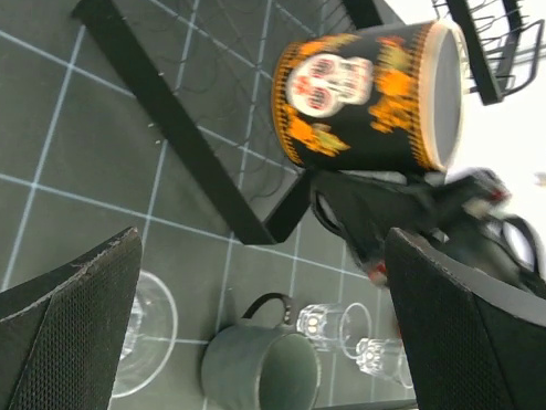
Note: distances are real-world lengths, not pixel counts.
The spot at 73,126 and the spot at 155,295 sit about 16.3 cm from each other.
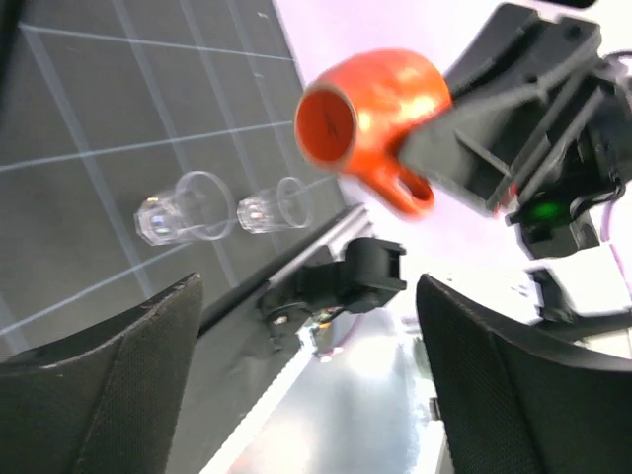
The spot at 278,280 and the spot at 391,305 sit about 38.1 cm from each other.
